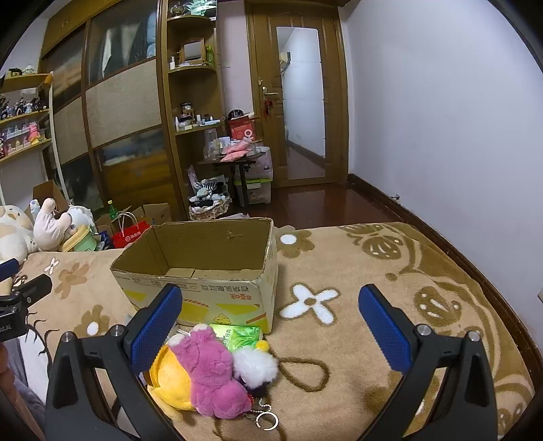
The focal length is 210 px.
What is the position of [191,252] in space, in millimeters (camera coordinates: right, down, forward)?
(-156, 55, 392)

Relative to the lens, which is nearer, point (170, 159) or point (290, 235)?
point (290, 235)

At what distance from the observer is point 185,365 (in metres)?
0.17

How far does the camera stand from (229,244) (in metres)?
0.37

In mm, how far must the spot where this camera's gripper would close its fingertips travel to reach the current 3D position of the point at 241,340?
159

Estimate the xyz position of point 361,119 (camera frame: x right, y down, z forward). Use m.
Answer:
(0.861, -1.006, 1.673)

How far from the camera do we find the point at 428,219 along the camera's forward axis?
109.0 centimetres

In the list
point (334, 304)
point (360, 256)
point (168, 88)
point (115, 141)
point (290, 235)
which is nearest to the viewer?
point (334, 304)

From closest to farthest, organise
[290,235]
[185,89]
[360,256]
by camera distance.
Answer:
[360,256] < [290,235] < [185,89]

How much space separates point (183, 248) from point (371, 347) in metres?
0.37

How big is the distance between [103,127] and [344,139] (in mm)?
2145

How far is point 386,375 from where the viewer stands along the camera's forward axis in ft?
0.60

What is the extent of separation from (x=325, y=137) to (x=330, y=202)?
678 mm

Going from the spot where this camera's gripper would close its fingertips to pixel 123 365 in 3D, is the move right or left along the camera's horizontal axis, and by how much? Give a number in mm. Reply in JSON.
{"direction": "left", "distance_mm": 48}

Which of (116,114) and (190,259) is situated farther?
(116,114)

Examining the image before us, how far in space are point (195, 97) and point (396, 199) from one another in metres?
1.72

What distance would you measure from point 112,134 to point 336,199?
1900mm

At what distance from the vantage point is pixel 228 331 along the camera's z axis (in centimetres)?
25.1

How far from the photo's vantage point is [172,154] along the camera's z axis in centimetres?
120.9

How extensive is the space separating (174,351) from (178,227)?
246 mm

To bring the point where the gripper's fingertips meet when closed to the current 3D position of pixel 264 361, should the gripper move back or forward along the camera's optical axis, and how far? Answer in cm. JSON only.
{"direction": "forward", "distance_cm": 6.2}

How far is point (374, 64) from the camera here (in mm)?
1194

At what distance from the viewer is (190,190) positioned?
4.694 feet

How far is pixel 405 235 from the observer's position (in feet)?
1.49

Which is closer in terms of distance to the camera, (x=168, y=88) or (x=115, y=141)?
(x=168, y=88)

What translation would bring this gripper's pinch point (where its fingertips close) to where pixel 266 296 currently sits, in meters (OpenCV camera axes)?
(-0.006, 0.054, 0.127)

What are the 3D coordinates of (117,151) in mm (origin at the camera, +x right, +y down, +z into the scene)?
(-1166, -557, 1203)
